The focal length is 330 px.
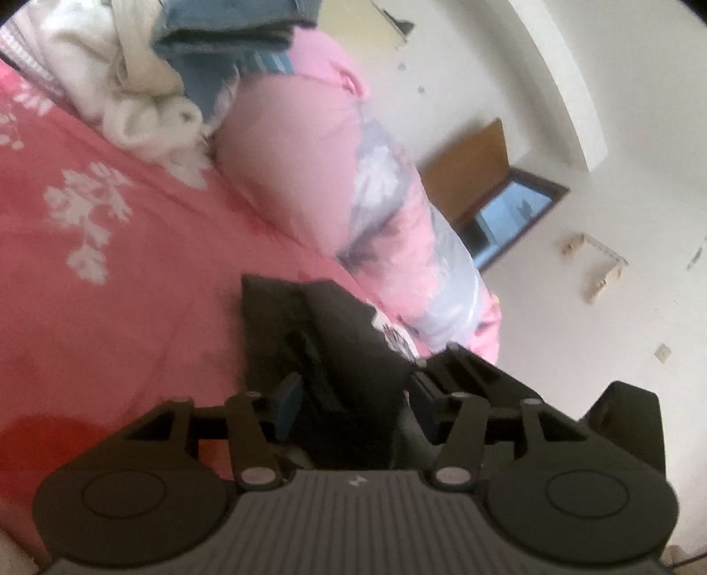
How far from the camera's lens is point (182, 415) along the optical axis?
0.266 feet

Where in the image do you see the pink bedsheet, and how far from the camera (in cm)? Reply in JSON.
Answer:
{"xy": [110, 288], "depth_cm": 15.3}

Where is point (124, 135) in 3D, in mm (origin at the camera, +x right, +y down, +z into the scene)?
(-215, -156, 221)

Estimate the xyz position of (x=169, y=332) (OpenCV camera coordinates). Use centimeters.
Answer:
(-11.4, 1.8, 17.8)

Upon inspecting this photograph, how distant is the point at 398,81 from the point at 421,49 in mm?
374

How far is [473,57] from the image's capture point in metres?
2.20

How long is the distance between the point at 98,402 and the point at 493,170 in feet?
10.60

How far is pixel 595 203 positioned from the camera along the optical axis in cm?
201.5

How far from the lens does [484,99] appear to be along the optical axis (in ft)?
8.11

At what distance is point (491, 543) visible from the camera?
0.129ft

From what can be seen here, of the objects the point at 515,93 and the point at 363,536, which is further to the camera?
the point at 515,93

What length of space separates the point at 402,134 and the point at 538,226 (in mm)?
1418

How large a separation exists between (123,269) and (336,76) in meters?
0.50

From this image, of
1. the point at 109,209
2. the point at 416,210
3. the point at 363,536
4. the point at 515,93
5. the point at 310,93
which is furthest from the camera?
the point at 515,93

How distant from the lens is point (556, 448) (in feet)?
0.20

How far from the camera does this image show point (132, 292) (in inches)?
6.66

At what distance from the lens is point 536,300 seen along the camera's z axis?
6.805 feet

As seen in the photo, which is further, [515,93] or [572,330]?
[515,93]
